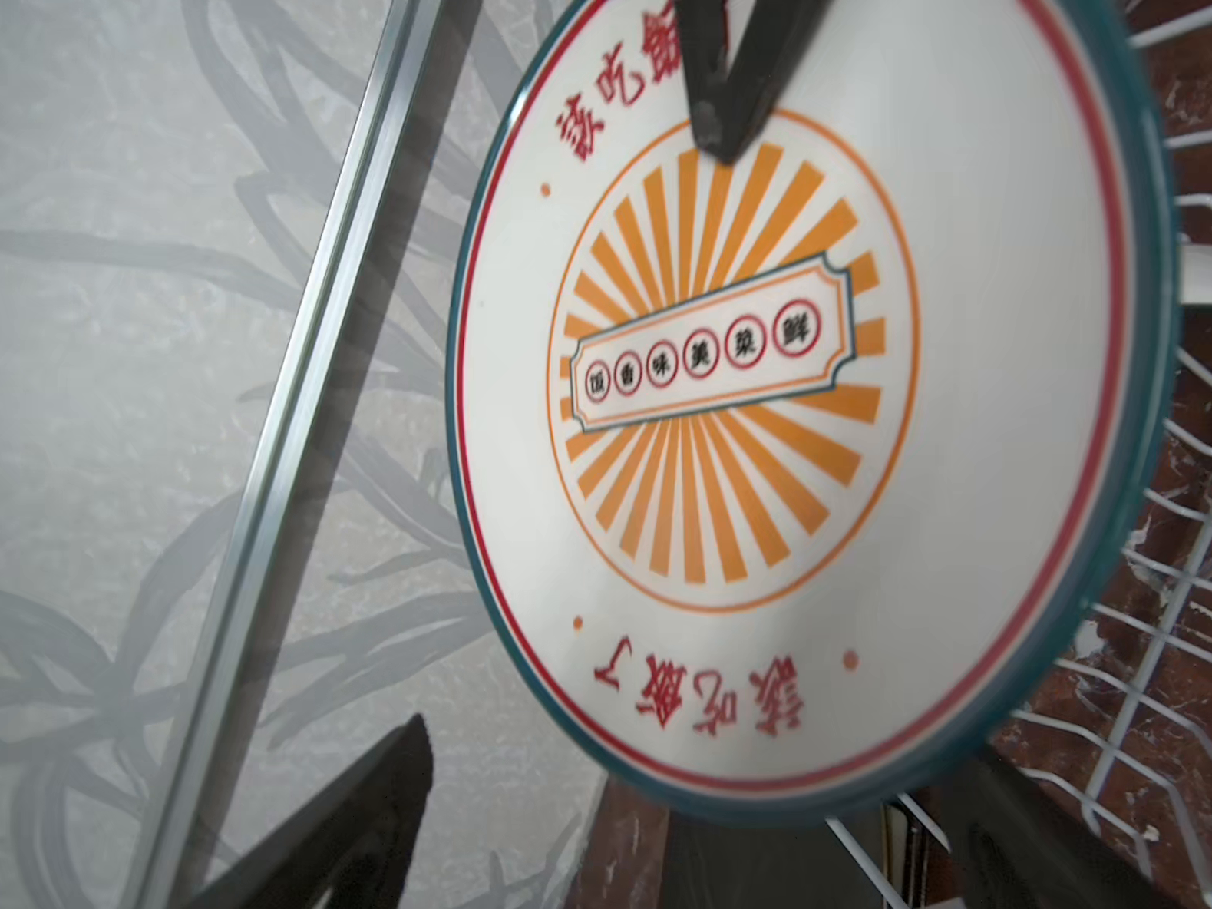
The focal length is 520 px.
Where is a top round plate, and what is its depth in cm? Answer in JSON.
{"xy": [808, 375], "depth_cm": 11.8}
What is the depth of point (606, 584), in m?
0.155
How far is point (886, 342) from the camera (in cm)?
10.5
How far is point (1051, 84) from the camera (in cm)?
7.8
